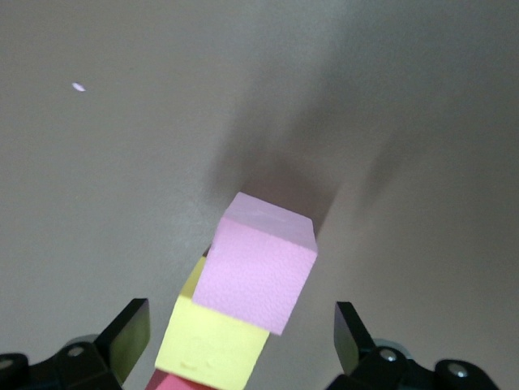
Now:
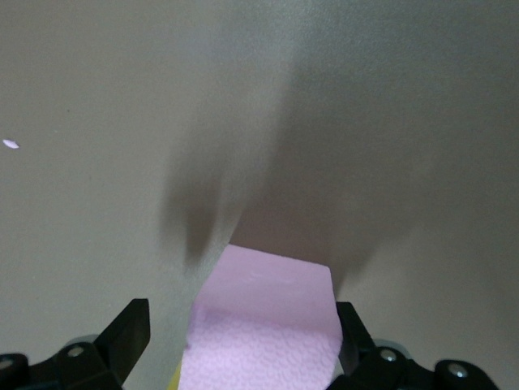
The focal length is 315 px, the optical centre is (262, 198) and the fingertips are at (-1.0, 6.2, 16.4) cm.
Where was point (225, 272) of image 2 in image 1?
[240, 206]
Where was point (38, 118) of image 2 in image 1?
[105, 70]
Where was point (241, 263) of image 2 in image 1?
[250, 204]
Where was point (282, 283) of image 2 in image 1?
[279, 220]
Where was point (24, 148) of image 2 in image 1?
[89, 92]
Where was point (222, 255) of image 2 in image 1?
[235, 197]
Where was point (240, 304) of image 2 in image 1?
[252, 223]
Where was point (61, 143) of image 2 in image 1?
[120, 93]
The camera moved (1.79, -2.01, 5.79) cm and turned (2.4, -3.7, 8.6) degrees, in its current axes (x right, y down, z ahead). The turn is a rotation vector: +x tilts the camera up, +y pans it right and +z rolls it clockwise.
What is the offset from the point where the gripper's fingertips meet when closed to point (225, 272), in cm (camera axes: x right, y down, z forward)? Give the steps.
Match in image 1: (240, 206)
Lens distortion: small
Corrected for the turn = (240, 206) rotated by (-2.4, 3.7, -8.6) degrees = (263, 221)
Disparity in y = 221 - 272 = -51 px
Pixels from centre = 221 - 198 = 23 px
Depth = (focal length × move down - pixels from centre × move ahead) / disparity = (315 × (-2.01) - 23 × 5.79) / (-51) = (-633.15 - 133.17) / (-51) = -766.32 / (-51) = 15.0 cm
Right of the camera = (x - centre x) × depth / focal length = (225 - 262) × 15.0 / 315 = -1.8 cm
Down from the camera = (y - centre y) × depth / focal length = (272 - 198) × 15.0 / 315 = 3.5 cm
Offset = (right, down, depth) - fingertips = (-1.8, 3.5, 15.0) - (-1.0, 6.2, 16.4) = (-0.8, -2.7, -1.4) cm
Between the fingers? no
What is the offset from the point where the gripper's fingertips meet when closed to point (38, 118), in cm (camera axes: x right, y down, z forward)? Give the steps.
Match in image 1: (105, 70)
Lens distortion: small
Corrected for the turn = (105, 70) rotated by (-2.4, 3.7, -8.6) degrees = (116, 111)
Disparity in x = 116 - 38 = 78 px
Pixels from centre = 116 - 262 = -146 px
Depth = (focal length × move right - pixels from centre × move ahead) / disparity = (315 × 1.79 - (-146) × 5.79) / 78 = (563.85 - (-845.34)) / 78 = 1409.19 / 78 = 18.1 cm
Right of the camera ≈ -13.0 cm
Down from the camera ≈ -4.7 cm
Offset = (right, down, depth) - fingertips = (-13.0, -4.7, 18.1) - (-1.0, 6.2, 16.4) = (-12.0, -10.9, 1.7) cm
Between the fingers? no
